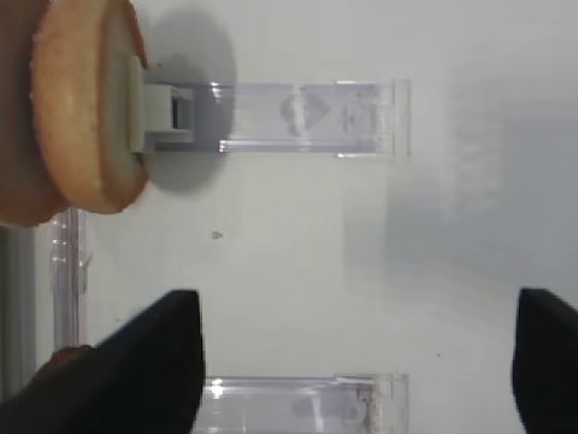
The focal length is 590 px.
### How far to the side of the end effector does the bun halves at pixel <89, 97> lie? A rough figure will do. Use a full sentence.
Measured sideways from the fingers, the position of the bun halves at pixel <89, 97> is 9 cm left.

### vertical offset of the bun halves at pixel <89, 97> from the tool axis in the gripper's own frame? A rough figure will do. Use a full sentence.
The gripper's vertical error to the bun halves at pixel <89, 97>, expressed in its own frame, is 3 cm up.

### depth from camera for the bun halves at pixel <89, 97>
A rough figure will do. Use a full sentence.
The distance from the camera to the bun halves at pixel <89, 97> is 20 cm.

